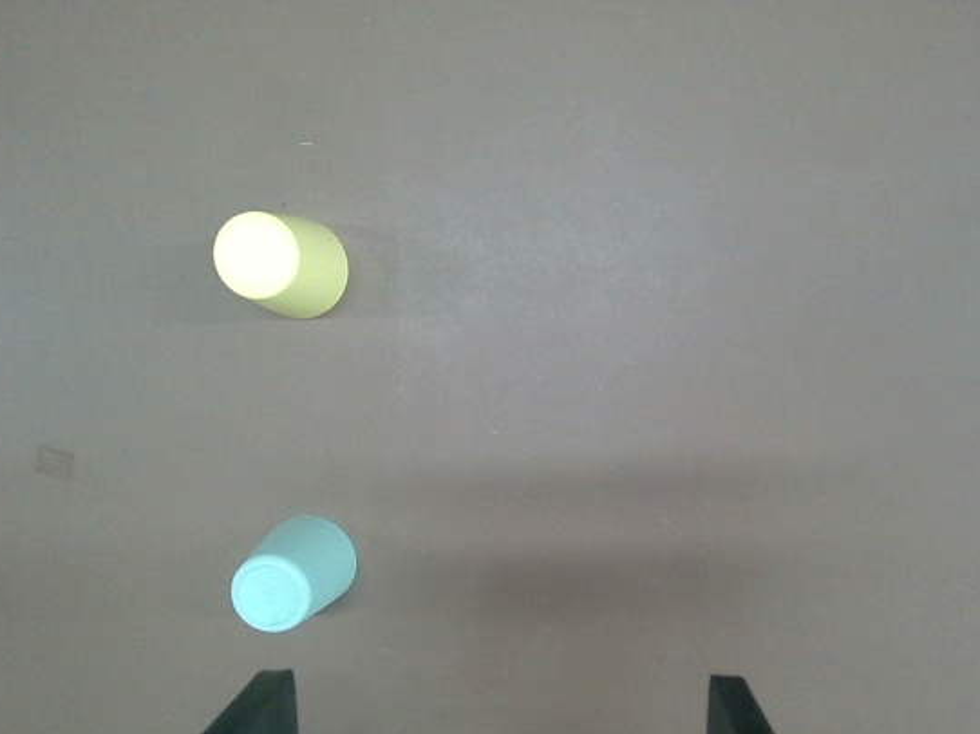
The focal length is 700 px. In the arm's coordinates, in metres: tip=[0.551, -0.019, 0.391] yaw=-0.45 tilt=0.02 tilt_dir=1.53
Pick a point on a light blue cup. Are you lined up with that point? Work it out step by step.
Light blue cup: pixel (304, 564)
Where the gripper would land: (542, 465)
Gap right in the picture ≈ -0.169 m
Gap up in the picture ≈ -0.061 m
Picture right, in the arm's axes = (cos(yaw), sin(yaw)) = (cos(-0.45), sin(-0.45)) = (0.900, -0.435)
Picture up, in the arm's axes = (-sin(yaw), cos(yaw)) = (0.435, 0.900)
Move = gap right × picture right + gap up × picture up = -0.169 × (0.900, -0.435) + (-0.061) × (0.435, 0.900) = (-0.179, 0.019) m
Target = tip + move = (0.551, -0.019) + (-0.179, 0.019) = (0.372, 0.000) m
Length of the move = √((-0.179)² + 0.019²) = 0.180 m
Lined up (within 0.02 m)? 0.180 ≥ 0.02, so no
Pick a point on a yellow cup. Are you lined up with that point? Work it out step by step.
Yellow cup: pixel (281, 261)
Where the gripper would land: (542, 465)
Gap right in the picture ≈ -0.167 m
Gap up in the picture ≈ 0.148 m
Picture right, in the arm's axes = (cos(yaw), sin(yaw)) = (cos(-0.45), sin(-0.45)) = (0.900, -0.435)
Picture up, in the arm's axes = (-sin(yaw), cos(yaw)) = (0.435, 0.900)
Move = gap right × picture right + gap up × picture up = -0.167 × (0.900, -0.435) + 0.148 × (0.435, 0.900) = (-0.086, 0.206) m
Target = tip + move = (0.551, -0.019) + (-0.086, 0.206) = (0.465, 0.187) m
Length of the move = √((-0.086)² + 0.206²) = 0.223 m
Lined up (within 0.02 m)? 0.223 ≥ 0.02, so no
